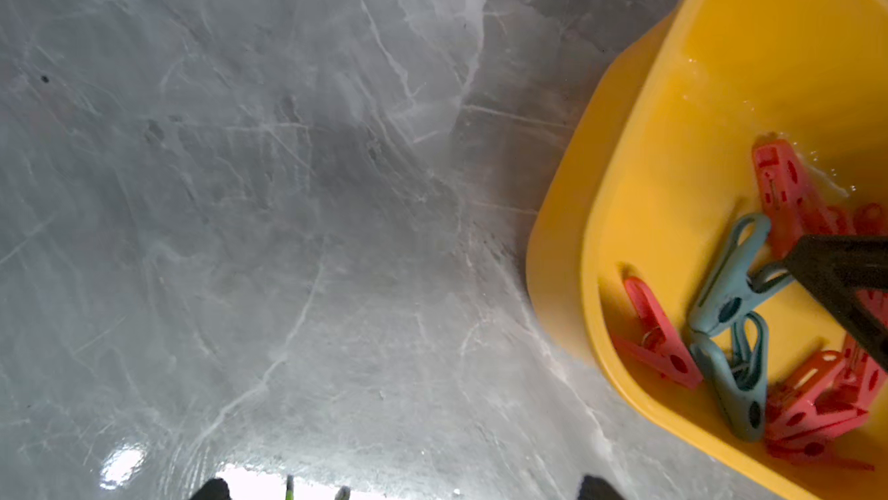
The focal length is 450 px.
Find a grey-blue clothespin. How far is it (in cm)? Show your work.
Pixel: (735, 290)
Opposite edges: (715, 266), (771, 295)
Apparent span = sqrt((771 - 715)^2 + (295 - 266)^2) = 63 px
Actual span: about 2.7 cm
Distance from the camera = focal length * actual span / apparent span = 450 * 2.7 / 63 = 19.3 cm
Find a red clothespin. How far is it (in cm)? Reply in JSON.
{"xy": [663, 352], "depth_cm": 20.0}
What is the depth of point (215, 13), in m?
0.174
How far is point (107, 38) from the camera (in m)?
0.167
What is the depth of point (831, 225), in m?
0.220
